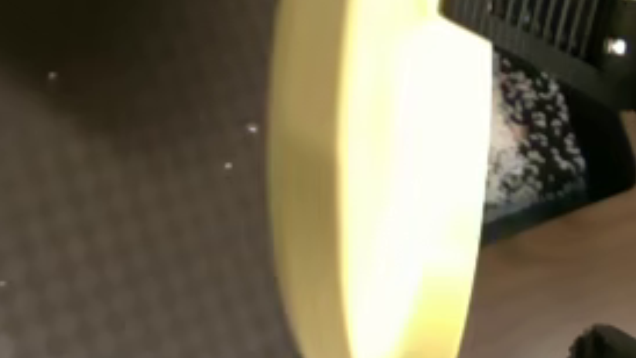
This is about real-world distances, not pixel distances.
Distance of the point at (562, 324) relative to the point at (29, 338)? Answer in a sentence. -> I get 431 mm.
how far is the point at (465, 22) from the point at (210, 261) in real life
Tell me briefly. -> Estimated: 234 mm.
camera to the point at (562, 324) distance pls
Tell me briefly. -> Roughly 646 mm from the viewpoint.
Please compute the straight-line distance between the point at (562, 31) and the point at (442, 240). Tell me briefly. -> Roughly 98 mm in a straight line.
